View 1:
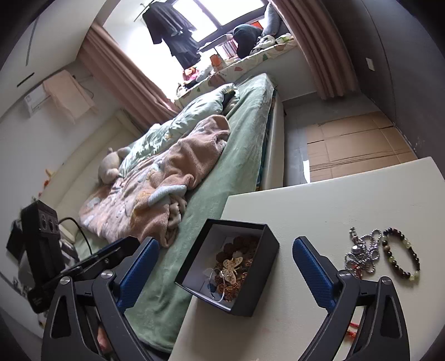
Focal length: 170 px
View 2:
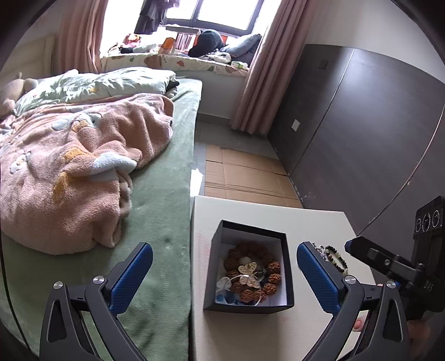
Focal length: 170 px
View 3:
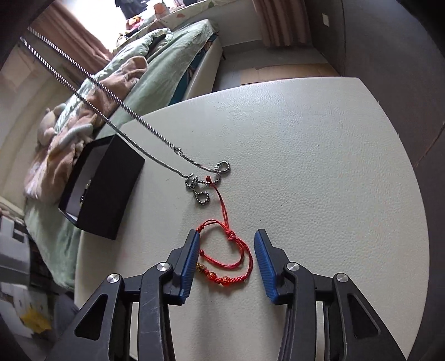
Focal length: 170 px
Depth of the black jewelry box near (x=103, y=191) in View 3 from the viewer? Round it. The camera is 16 cm from the black jewelry box near (x=103, y=191) in View 3.
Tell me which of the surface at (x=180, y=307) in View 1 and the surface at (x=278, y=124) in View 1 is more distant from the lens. Farther: the surface at (x=278, y=124) in View 1
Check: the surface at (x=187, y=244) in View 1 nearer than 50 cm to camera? yes
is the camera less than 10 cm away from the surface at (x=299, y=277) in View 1 no
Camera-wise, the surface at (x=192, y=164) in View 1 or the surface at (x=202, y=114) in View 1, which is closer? Looks like the surface at (x=192, y=164) in View 1.
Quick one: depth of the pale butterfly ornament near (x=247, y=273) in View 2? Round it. About 22 cm from the camera.
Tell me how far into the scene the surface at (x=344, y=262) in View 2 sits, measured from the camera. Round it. The surface at (x=344, y=262) in View 2 sits about 29 cm away.
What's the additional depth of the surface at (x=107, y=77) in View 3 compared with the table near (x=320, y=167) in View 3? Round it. I'd say 42 cm.
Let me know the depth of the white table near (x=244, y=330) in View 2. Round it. About 18 cm from the camera.
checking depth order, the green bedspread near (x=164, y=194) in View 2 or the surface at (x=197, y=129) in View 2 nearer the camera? Closer: the green bedspread near (x=164, y=194) in View 2
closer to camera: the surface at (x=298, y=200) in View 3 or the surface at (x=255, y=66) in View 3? I'd say the surface at (x=298, y=200) in View 3.
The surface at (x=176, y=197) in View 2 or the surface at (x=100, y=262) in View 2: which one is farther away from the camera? The surface at (x=176, y=197) in View 2 is farther.
